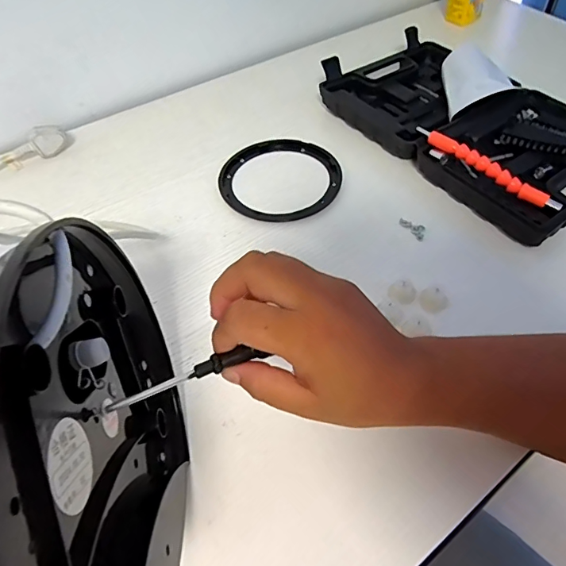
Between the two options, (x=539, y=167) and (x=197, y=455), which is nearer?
(x=197, y=455)

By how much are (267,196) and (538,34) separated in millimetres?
750

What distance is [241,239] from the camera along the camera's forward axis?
454 millimetres

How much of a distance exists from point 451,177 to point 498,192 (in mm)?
50

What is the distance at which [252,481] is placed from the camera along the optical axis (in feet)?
1.018

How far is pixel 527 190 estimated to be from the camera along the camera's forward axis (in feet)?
1.379

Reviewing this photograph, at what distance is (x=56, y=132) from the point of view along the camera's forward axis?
54.9 cm

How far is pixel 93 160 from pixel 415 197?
0.378 metres

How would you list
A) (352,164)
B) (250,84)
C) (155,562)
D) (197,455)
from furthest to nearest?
(250,84) > (352,164) > (197,455) > (155,562)

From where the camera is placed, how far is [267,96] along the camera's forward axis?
64.3cm

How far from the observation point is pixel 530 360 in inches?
10.22

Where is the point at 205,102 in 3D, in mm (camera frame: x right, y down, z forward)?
(-104, -247, 623)

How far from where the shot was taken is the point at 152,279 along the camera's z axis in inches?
16.98

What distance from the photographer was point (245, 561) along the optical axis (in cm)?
28.5

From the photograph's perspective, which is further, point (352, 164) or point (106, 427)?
point (352, 164)

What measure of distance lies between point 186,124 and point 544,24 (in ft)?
2.366

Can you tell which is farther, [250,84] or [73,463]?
[250,84]

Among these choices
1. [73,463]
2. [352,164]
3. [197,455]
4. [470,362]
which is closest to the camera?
[73,463]

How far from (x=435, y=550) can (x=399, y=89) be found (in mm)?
516

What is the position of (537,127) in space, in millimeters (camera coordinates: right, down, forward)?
(307, -188, 508)

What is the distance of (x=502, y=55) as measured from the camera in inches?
38.91

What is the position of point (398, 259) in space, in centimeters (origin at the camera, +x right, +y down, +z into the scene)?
(11.4, -2.3, 43.2)

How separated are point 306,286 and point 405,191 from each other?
0.994ft
